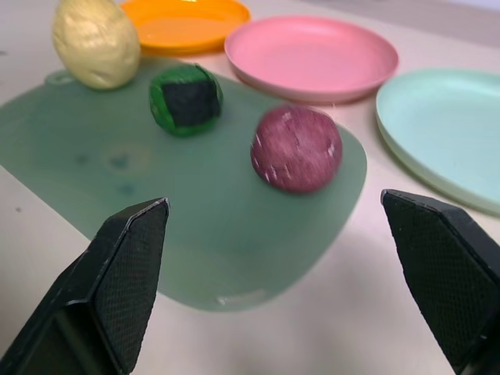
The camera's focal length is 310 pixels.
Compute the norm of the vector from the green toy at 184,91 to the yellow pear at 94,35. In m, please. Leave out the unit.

0.105

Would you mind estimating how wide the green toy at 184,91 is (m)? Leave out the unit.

0.057

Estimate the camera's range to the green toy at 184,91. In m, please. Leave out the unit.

0.232

